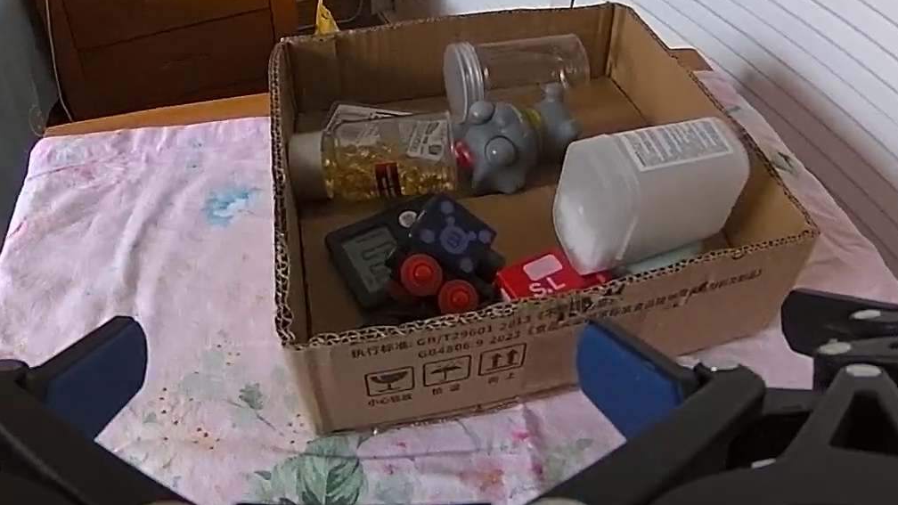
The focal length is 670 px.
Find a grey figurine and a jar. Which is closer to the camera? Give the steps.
Grey figurine: pixel (501, 141), depth ≈ 37.0 cm
Jar: pixel (505, 72), depth ≈ 42.4 cm
Comparison: 37.0 < 42.4
Closer to the camera: grey figurine
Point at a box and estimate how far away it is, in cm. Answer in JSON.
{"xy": [362, 378], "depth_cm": 26.0}
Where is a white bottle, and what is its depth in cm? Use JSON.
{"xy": [644, 192], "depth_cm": 26.9}
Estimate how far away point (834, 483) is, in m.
0.055
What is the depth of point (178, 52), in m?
1.202
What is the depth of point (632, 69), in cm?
44.4
